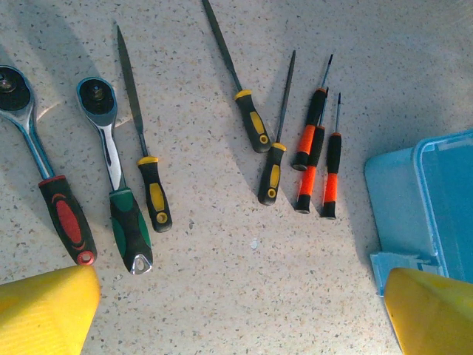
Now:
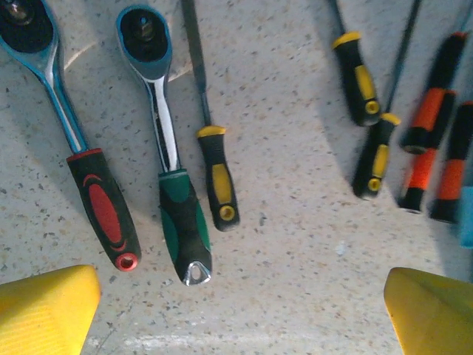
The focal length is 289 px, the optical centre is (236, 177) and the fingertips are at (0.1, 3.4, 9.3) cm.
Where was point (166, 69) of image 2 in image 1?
[113, 119]
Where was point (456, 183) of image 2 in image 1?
[333, 190]
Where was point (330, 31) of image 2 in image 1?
[232, 89]
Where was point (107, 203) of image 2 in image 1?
[70, 214]
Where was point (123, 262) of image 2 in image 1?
[82, 259]
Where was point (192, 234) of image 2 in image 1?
[136, 234]
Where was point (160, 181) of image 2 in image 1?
[111, 197]
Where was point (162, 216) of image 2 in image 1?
[112, 224]
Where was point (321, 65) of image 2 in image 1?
[227, 112]
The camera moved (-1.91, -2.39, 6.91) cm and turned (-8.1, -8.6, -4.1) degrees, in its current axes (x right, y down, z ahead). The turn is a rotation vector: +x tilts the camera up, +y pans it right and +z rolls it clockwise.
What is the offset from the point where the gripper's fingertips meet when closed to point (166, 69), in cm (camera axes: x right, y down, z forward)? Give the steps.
Match in image 1: (113, 119)
Lens distortion: small
With the camera's turn undone = (113, 119) rotated by (8.1, 8.6, 4.1) degrees = (163, 72)
Parallax in x = 163 - 166 = -3 px, too small to triangulate
Depth ≈ 15.1 cm
Right of the camera = (x - centre x) × depth / focal length = (166 - 236) × 15.1 / 289 = -3.7 cm
Down from the camera = (y - centre y) × depth / focal length = (69 - 177) × 15.1 / 289 = -5.6 cm
From the fingertips = (right, down, depth) - fingertips = (-3.7, -5.6, 15.1) - (0.1, 3.4, 9.3) = (-3.8, -9.0, 5.8) cm
Is that point where the fingertips would close? no
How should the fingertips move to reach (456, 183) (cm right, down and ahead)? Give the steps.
Match in image 1: (333, 190)
Lens distortion: small
With the camera's turn undone = (333, 190) rotated by (8.1, 8.6, 4.1) degrees = (385, 158)
Parallax in x = 385 - 456 = -71 px
Pixels from centre = 385 - 236 = 149 px
Depth = (focal length × move right - pixels from centre × move ahead) / parallax = (289 × (-1.91) - 149 × 6.91) / (-71) = (-551.99 - 1029.59) / (-71) = -1581.58 / (-71) = 22.3 cm
Right of the camera ≈ 17.2 cm
Down from the camera ≈ 0.5 cm
From the fingertips = (right, down, depth) - fingertips = (17.2, 0.5, 22.3) - (0.1, 3.4, 9.3) = (17.1, -2.9, 13.0) cm
Is that point where the fingertips would close? no
